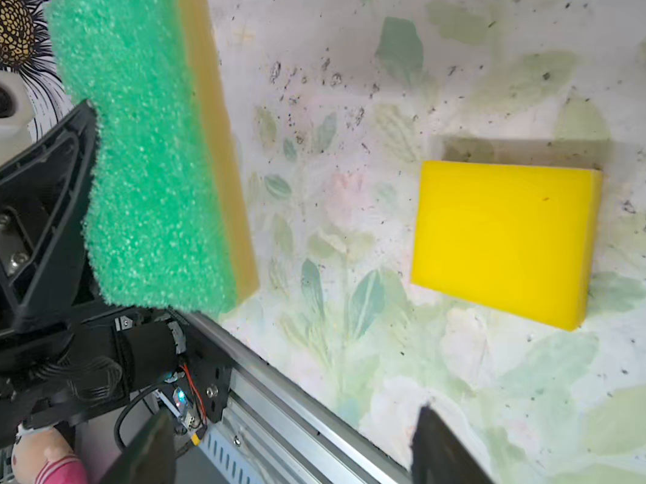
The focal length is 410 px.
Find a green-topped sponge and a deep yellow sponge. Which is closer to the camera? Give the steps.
Green-topped sponge: pixel (168, 236), depth ≈ 14.2 cm
Deep yellow sponge: pixel (505, 234), depth ≈ 21.1 cm
Comparison: 14.2 < 21.1
Closer to the camera: green-topped sponge
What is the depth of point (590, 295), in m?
0.207
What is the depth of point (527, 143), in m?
0.226
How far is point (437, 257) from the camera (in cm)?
23.7
